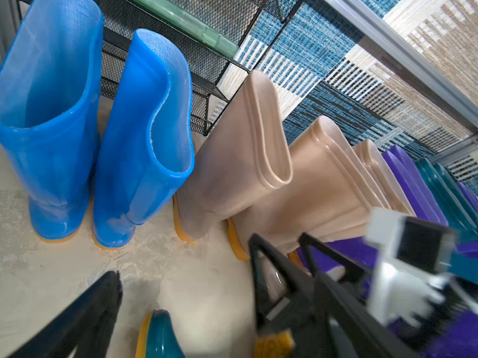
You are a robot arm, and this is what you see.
To close the horizontal gap between the orange-yellow sole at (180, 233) and the gripper by moving only the orange-yellow sole, should it be shifted left or right? right
If the arm drove the camera straight at either of the orange-yellow sole or the paper-stuffed beige boot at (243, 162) at the same speed, which would leave more time to stop before impact? the orange-yellow sole
A robot ignoring depth compares the image sizes of the paper-stuffed beige boot and the orange-yellow sole. Would it overestimate or underestimate the true size of the orange-yellow sole relative to the paper-stuffed beige boot? underestimate
For a loop over y counting up from 0 in top-left-origin pixel coordinates, which is reached first, the paper-stuffed beige boot or the orange-yellow sole? the paper-stuffed beige boot
